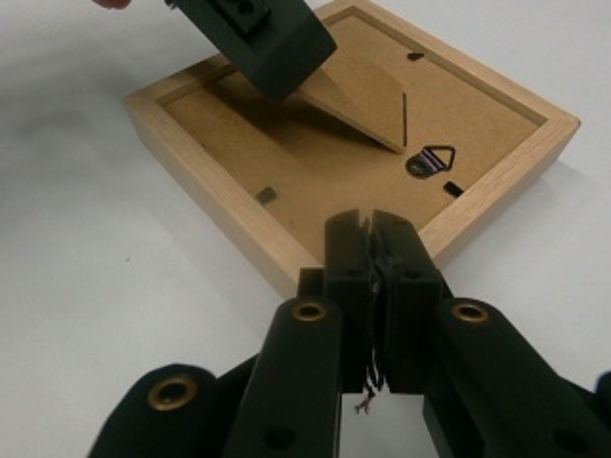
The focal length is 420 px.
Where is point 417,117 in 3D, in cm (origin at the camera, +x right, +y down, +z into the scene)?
(4.2, -4.1, 15.2)

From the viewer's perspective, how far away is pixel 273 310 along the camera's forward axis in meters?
0.139

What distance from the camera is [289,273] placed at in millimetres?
102

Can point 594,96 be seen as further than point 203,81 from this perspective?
Yes

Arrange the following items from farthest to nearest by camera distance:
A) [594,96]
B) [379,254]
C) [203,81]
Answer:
[594,96], [203,81], [379,254]

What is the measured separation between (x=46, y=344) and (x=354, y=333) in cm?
11.1

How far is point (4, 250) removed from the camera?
0.506ft

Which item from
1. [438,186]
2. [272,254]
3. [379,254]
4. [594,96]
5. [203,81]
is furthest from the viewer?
[594,96]

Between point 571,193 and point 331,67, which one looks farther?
point 571,193

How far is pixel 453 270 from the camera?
5.74 inches

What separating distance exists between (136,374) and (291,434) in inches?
3.87

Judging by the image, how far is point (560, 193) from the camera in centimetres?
16.5

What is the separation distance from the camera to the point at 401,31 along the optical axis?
17.7 centimetres

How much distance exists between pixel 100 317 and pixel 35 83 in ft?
0.457

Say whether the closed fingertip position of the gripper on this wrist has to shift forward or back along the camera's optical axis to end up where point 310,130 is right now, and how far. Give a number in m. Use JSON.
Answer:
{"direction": "forward", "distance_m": 0.037}

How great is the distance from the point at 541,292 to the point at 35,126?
22.0cm

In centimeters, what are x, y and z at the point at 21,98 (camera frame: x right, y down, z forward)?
(-13.5, -6.2, 20.2)

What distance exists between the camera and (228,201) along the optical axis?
128 millimetres

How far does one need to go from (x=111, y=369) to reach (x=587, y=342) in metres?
0.151

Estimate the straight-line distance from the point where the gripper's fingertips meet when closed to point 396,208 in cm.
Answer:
1.9

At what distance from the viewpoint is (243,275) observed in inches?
5.76

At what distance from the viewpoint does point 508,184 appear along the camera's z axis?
5.08 inches

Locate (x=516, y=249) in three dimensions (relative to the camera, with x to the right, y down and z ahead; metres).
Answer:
(0.078, 0.007, 0.150)

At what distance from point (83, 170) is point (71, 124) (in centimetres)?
3.1

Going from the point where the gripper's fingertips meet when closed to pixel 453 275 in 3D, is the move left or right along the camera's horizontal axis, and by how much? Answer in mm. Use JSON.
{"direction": "right", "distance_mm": 39}

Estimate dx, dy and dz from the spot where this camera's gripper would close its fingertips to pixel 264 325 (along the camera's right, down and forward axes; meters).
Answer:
(-0.027, 0.025, 0.024)
